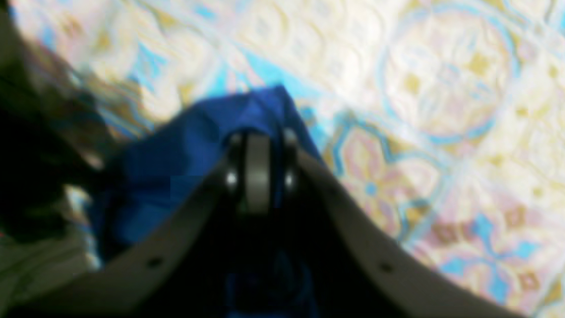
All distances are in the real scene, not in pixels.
(1) How far from the spot at pixel <507, 8> is the spot at pixel <544, 285>?
Solution: The distance is about 182 millimetres.
(2) Estimate how far from the lens the spot at pixel <229, 77> is.
Solution: About 194 millimetres from the camera.
(3) Estimate depth: the spot at pixel <544, 285>.
Solution: Approximately 190 millimetres.
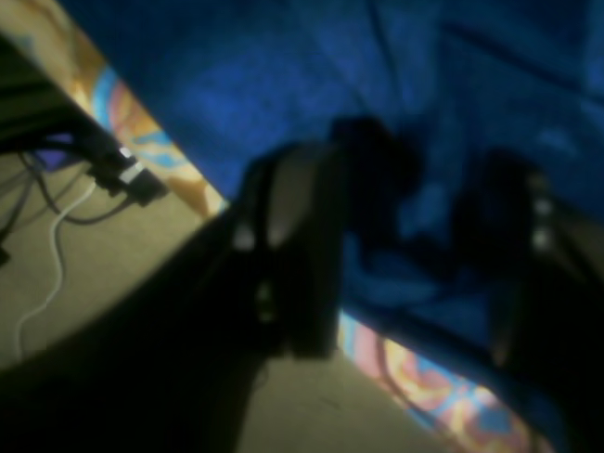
(4) How far from the spot at pixel <62, 64> is the spot at pixel <475, 339>?
Solution: The distance is about 151 millimetres.
(5) Estimate how far from the lens the spot at pixel <85, 267> is.
Solution: About 926 millimetres from the camera.
(6) Estimate depth: the spot at pixel <98, 191>.
Solution: Approximately 868 millimetres.
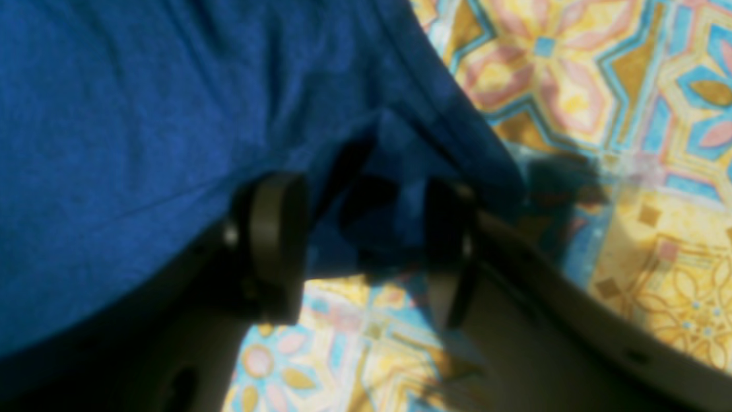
(7) How far from the T-shirt at <101, 113> is the spot at pixel <679, 196>?
Solution: The distance is about 285 millimetres.
(8) Estimate how far from the lens the spot at pixel <269, 88> is.
Solution: About 181 millimetres from the camera.
(9) Estimate depth: the T-shirt at <101, 113>.
Solution: Approximately 198 millimetres.
